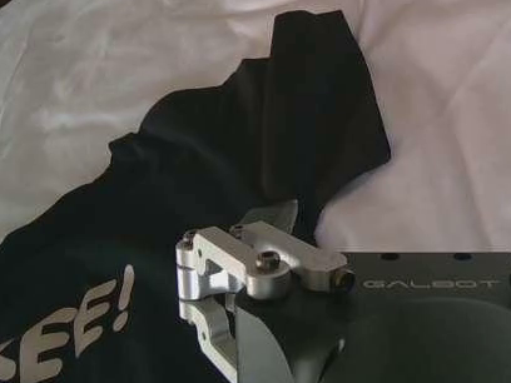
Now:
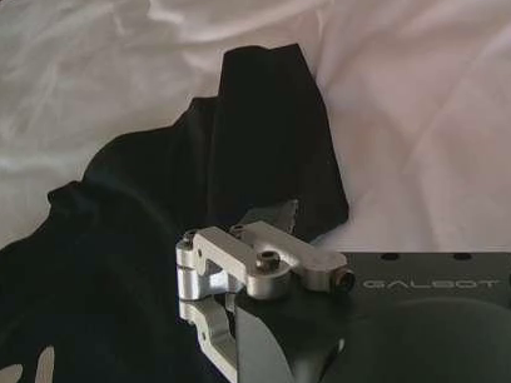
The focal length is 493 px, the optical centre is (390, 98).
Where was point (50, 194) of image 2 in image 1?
[111, 144]
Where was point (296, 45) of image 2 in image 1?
[339, 11]
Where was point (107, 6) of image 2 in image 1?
out of view
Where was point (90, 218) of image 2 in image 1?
[149, 165]
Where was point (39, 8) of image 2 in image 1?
out of view
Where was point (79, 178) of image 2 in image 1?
[136, 130]
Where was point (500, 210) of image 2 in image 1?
out of view
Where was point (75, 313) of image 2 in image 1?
[142, 242]
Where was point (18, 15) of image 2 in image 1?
out of view
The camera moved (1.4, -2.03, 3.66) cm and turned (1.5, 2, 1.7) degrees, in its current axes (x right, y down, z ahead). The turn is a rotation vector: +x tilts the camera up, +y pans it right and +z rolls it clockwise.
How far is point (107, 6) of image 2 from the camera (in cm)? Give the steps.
In image 1: out of view, so can't triangulate
Depth ≈ 77.5 cm
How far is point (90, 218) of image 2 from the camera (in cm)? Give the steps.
In image 1: (149, 165)
Lens distortion: small
Without the rotation = (149, 165) rotated by (-1.5, -2, -1.7) degrees = (129, 187)
Shift in x = 129 − 90 = 39 px
Pixels from centre = 129 − 390 = -261 px
Depth = (focal length × move right − pixels from centre × move ahead) / shift = (493 × 1.4 − (-261) × 3.66) / 39 = (690.2 − (-955.26)) / 39 = 1645.46 / 39 = 42.2 cm
